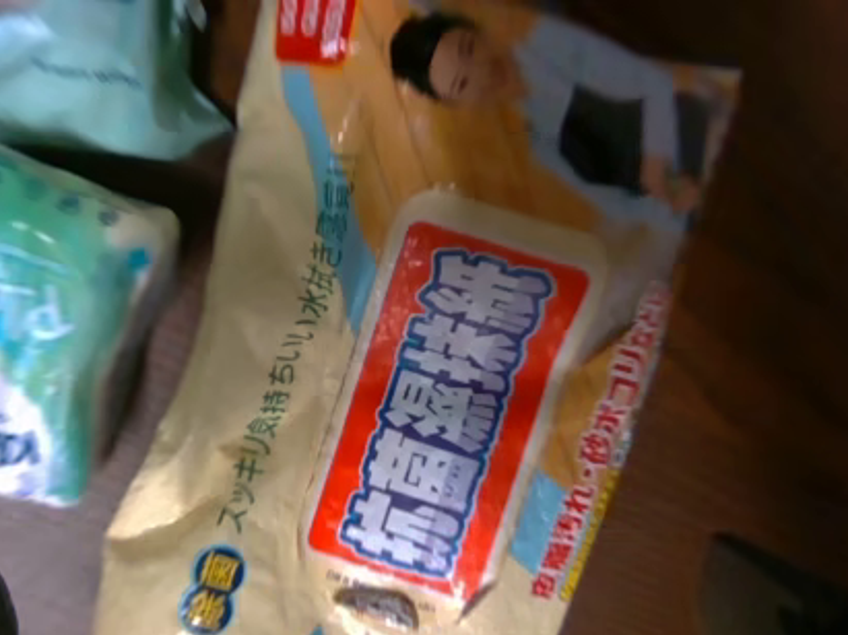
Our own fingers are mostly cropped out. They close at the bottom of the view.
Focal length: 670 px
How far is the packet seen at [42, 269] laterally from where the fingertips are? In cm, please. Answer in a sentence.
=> The lateral move that lines the hand up with the packet seen at [42, 269] is 6.1 cm left.
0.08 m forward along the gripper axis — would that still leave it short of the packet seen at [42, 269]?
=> Nope.
